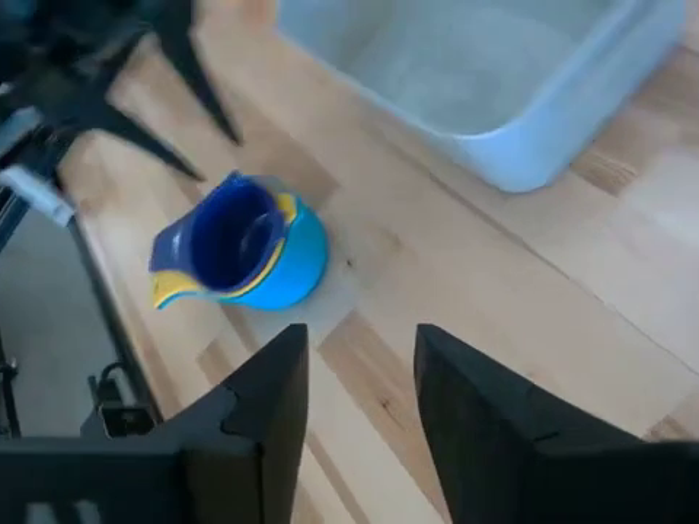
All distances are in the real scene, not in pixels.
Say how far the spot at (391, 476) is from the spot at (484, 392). 21.3 cm.
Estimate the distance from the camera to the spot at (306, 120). 38.0 cm.
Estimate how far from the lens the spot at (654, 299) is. 22.5 cm.
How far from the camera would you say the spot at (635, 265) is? 23.3 cm.
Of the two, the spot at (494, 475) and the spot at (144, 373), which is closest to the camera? The spot at (494, 475).
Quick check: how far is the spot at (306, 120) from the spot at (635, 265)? 25.3 cm.
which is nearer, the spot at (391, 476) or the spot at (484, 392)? The spot at (484, 392).
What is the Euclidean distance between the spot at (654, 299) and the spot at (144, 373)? 36.5 cm.
